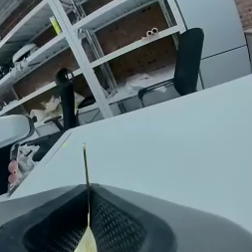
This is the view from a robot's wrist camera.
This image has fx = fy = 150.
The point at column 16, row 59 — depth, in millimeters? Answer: That's 1491 mm.
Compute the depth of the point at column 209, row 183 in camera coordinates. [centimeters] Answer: Looks like 24.1 cm.
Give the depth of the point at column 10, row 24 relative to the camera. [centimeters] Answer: Roughly 179.3 cm.
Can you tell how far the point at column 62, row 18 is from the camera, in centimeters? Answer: Somewhere near 119.3 cm.
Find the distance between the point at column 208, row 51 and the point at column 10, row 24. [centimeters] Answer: They're about 304.2 cm apart.
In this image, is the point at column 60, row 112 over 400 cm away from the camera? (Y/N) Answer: N
